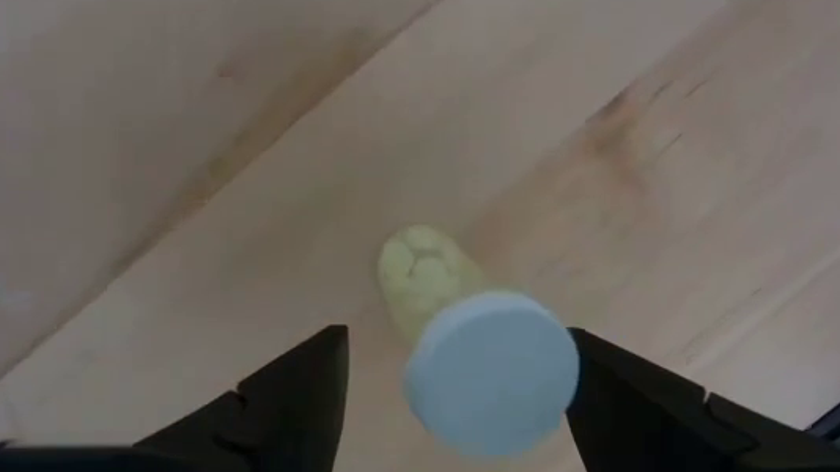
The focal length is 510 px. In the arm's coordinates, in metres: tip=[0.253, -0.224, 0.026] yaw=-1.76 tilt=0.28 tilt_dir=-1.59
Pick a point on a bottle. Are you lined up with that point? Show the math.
Bottle: at (483, 362)
Where the gripper would land: (460, 352)
Offset right in the picture ≈ -0.007 m (as if seen from straight overhead; perspective puts the point's pixel right of the landing spot)
Offset up in the picture ≈ 0.013 m
Picture right, in the arm's axes = (cos(yaw), sin(yaw)) = (cos(-1.76), sin(-1.76)) = (-0.188, -0.982)
Picture up, in the arm's axes = (-sin(yaw), cos(yaw)) = (0.982, -0.188)
Move = offset right · picture right + offset up · picture up = -0.007 · (-0.188, -0.982) + 0.013 · (0.982, -0.188) = (0.014, 0.004) m
New position = tip + move = (0.253, -0.224) + (0.014, 0.004) = (0.267, -0.220) m
Distance to move = √(0.014² + 0.004²) = 0.015 m
Lined up (within 0.02 m)? 0.015 < 0.02, so yes
